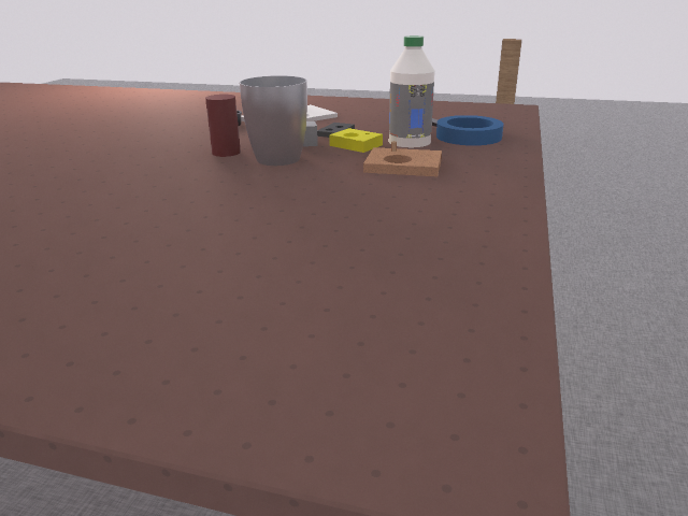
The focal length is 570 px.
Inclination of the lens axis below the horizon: 27 deg
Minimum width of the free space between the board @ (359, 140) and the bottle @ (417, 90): 1.5 centimeters
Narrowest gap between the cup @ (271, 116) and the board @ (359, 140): 6.5 centimeters
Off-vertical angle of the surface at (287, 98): 1 deg
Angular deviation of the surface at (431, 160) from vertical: 90 deg
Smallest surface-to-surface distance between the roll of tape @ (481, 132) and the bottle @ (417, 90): 1.7 centimeters
